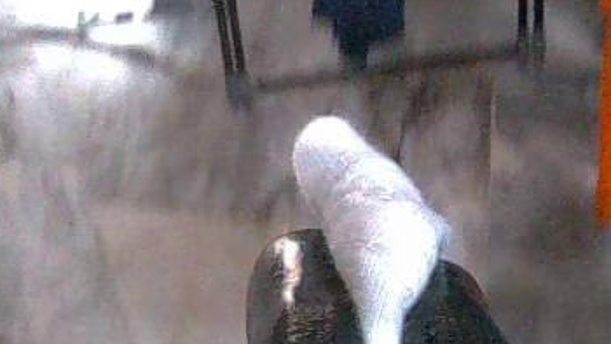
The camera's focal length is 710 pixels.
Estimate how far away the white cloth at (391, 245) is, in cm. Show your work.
Real size: about 1.2 cm
Edges: (337, 267), (445, 225)
Size in the image = sqrt((445 - 337)^2 + (267 - 225)^2) = 116 px
Depth = focal length * real size / size in the image = 710 * 1.2 / 116 = 7.3 cm
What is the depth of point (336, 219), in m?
0.078
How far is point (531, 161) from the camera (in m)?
1.169
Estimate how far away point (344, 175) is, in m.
0.080
